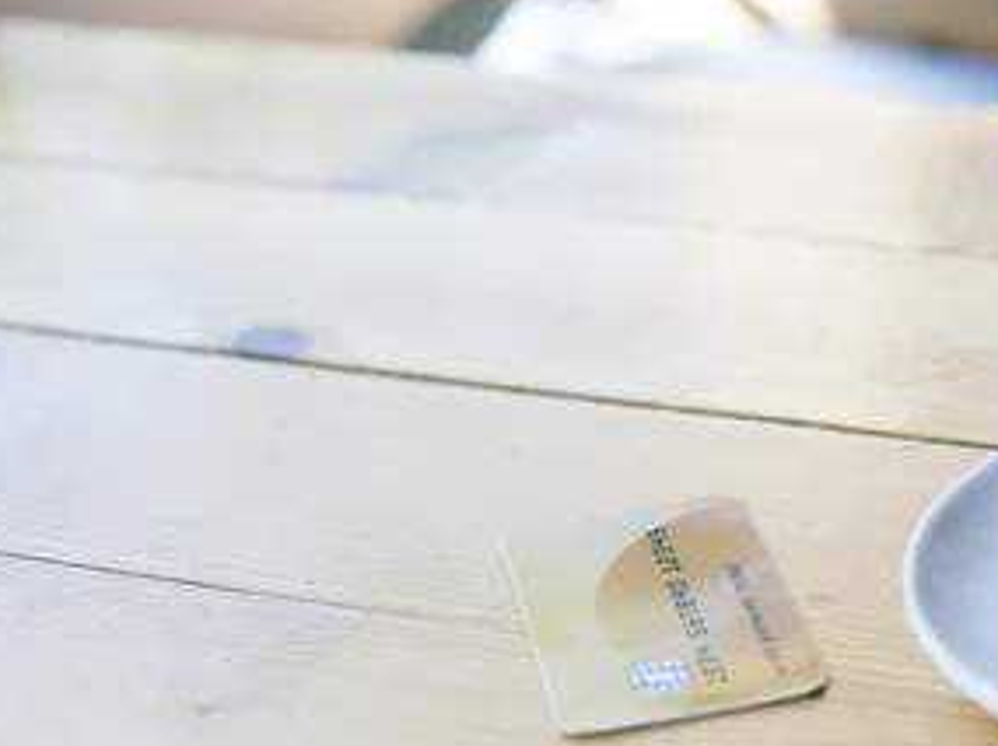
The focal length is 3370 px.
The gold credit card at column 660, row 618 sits 71.0 cm from the camera.
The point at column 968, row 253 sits 87.8 cm from the camera.
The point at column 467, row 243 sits 89.3 cm from the camera.
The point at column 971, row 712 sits 67.9 cm from the camera.
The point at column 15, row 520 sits 75.3 cm from the camera.
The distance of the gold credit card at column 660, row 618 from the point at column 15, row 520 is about 15.5 cm.
